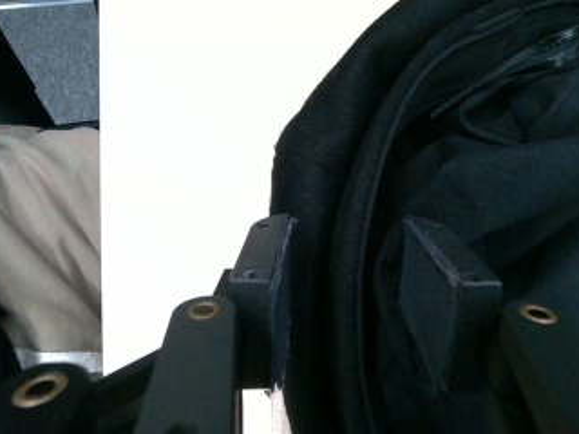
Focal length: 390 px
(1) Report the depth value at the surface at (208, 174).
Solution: 16.8cm from the camera.
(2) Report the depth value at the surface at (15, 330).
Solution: 24.3cm from the camera.
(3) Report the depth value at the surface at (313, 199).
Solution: 10.7cm from the camera.
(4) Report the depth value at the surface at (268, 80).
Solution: 18.2cm from the camera.
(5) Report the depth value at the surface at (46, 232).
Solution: 27.5cm from the camera.
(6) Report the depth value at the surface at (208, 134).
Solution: 17.4cm from the camera.
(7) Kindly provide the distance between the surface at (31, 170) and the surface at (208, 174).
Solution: About 19.0cm.
